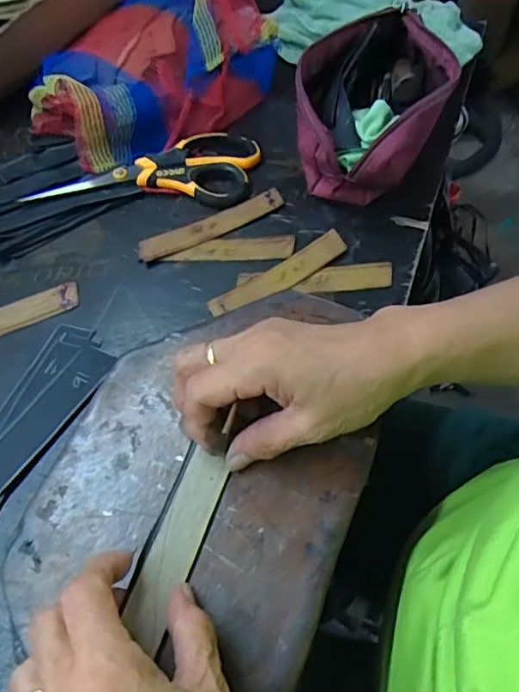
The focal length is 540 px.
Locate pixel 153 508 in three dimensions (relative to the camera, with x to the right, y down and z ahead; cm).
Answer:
(-6.0, 9.3, 30.8)

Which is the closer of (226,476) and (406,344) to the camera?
(406,344)

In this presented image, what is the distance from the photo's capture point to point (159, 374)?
1.158ft

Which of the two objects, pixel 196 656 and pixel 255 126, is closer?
pixel 196 656

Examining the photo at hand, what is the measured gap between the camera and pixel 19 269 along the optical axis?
1.403 feet

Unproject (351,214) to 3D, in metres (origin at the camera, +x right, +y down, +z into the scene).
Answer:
(0.077, -0.111, 0.448)

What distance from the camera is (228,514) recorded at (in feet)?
0.997

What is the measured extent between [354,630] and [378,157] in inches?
15.29

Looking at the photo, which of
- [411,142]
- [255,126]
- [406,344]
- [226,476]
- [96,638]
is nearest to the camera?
[96,638]

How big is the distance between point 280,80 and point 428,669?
515mm

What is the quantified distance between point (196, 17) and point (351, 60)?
6.22 inches

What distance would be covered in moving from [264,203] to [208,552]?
11.09 inches

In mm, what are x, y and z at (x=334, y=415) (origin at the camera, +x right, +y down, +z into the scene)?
(39, 36, 277)

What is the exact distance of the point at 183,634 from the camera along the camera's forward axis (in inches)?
9.71

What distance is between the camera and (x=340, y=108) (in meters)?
0.455

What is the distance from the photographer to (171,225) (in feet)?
1.469

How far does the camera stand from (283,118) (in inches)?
19.91

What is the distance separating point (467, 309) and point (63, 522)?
25.9cm

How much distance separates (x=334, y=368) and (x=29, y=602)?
0.657 feet

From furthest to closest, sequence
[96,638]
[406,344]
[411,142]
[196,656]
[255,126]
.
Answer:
1. [255,126]
2. [411,142]
3. [406,344]
4. [196,656]
5. [96,638]

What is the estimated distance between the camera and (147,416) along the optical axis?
33.8 cm

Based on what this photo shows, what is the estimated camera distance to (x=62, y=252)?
1.434 feet
